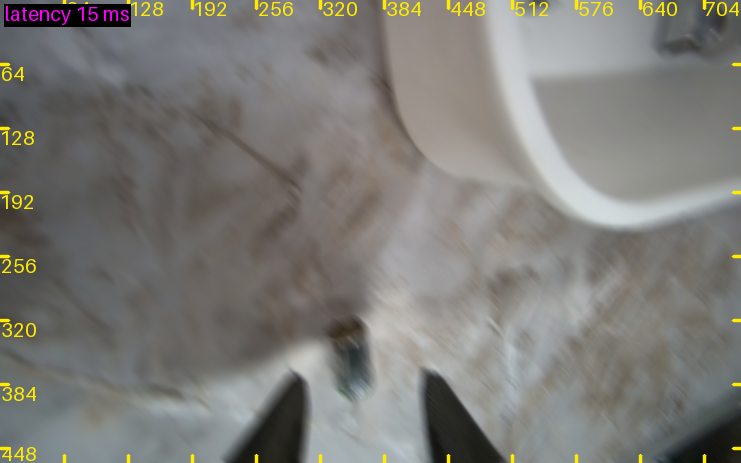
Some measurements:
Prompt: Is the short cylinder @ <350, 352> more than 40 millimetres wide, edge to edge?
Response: No

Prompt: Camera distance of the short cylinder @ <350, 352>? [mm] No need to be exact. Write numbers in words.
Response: One hundred four millimetres

